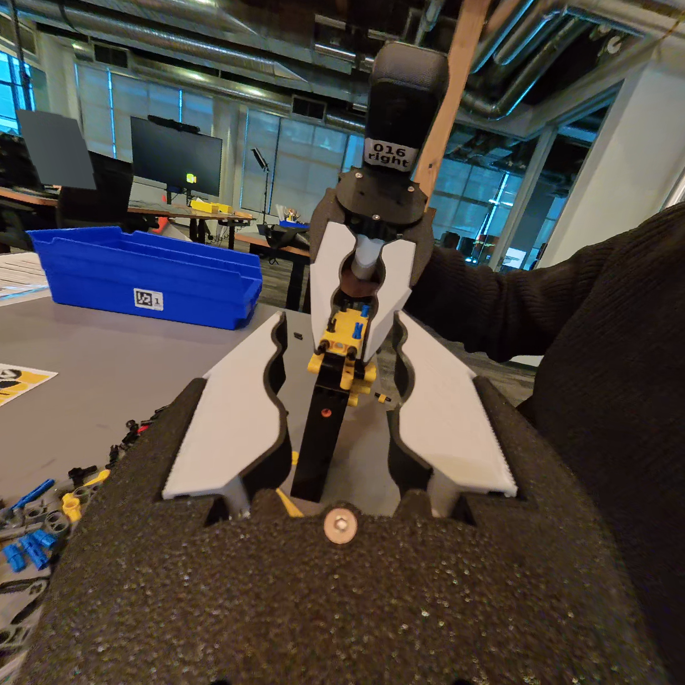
Tell me the distance from the viewpoint to the blue bin seen at (148,274). In m, please. Answer in a sentence.
I'd say 0.43 meters.
distance from camera to point (587,203)? In m, please. Tell me briefly.
Somewhere near 2.36 meters.
Point (175,65) and point (631,239): which is further from the camera? Tell me briefly.
point (175,65)
Of the two, point (247,29) and point (651,502), which one is farther back? Answer in a sentence.
Point (247,29), it's more distant.
How far is point (384,198) from where the picture was taken? In m, please. Answer in a sentence.
It's roughly 0.23 meters from the lens.
From where this photo was taken, how far away is point (637,42)? In m, please. Tell me briefly.
Approximately 2.13 meters.
